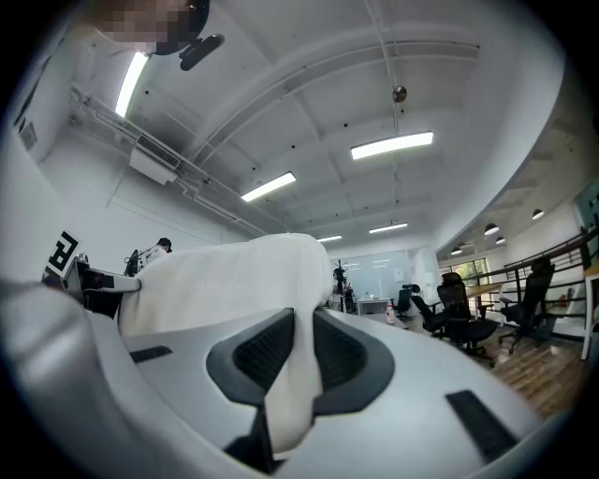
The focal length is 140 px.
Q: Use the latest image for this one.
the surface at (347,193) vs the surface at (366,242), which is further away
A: surface at (366,242)
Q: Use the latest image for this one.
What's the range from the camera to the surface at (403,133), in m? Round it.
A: 1.9
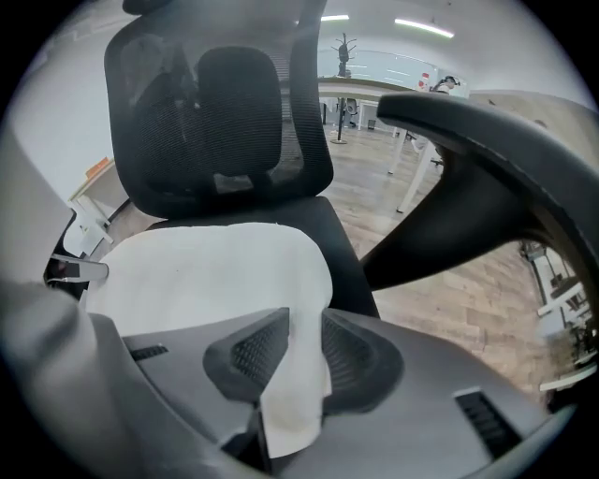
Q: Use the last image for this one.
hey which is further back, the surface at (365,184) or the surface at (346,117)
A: surface at (346,117)
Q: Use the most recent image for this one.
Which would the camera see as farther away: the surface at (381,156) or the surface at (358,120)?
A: surface at (358,120)
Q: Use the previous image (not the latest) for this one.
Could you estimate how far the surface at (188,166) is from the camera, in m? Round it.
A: 2.1
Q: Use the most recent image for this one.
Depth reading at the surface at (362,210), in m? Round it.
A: 0.9
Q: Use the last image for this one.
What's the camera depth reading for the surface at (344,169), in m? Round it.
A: 1.4
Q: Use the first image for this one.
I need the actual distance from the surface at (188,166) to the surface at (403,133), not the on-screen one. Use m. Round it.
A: 4.1
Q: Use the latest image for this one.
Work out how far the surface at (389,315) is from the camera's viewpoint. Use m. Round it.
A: 0.6
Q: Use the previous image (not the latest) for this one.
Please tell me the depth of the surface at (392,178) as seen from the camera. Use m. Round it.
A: 3.1
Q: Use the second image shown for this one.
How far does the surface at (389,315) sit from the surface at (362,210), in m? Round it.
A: 0.7
